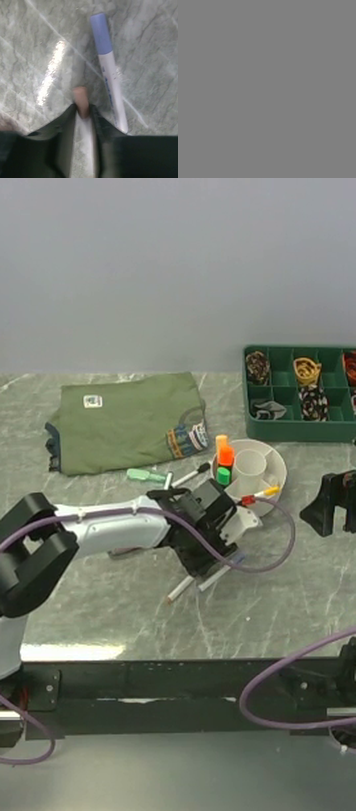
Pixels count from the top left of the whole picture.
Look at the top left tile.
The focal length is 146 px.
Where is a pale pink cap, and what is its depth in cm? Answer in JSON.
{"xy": [80, 97], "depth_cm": 14.2}
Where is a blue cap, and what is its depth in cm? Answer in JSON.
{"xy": [101, 35], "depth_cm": 11.5}
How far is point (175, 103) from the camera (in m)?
0.149
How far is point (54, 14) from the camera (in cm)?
11.7
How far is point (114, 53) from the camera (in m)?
0.129
